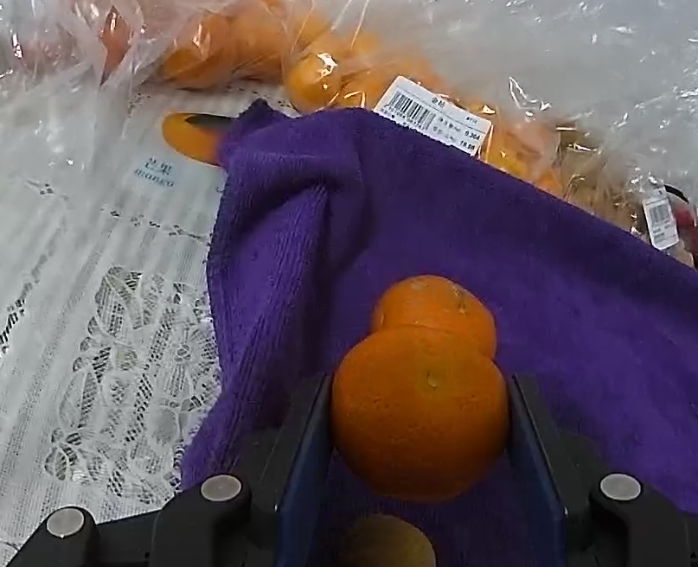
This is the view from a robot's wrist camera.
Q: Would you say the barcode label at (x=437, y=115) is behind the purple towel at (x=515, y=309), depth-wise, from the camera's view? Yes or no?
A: Yes
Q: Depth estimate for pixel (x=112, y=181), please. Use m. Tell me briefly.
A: Pixel (x=112, y=181) sits 0.192m from the camera.
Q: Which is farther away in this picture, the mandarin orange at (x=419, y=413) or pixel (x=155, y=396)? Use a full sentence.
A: Between the mandarin orange at (x=419, y=413) and pixel (x=155, y=396), the more distant from the lens is pixel (x=155, y=396).
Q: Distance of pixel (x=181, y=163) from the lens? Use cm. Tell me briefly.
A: The camera is separated from pixel (x=181, y=163) by 21.2cm.
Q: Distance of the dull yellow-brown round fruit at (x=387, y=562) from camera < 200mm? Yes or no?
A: Yes
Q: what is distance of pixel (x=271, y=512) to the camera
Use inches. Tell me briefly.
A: The distance between the lens and pixel (x=271, y=512) is 2.9in.
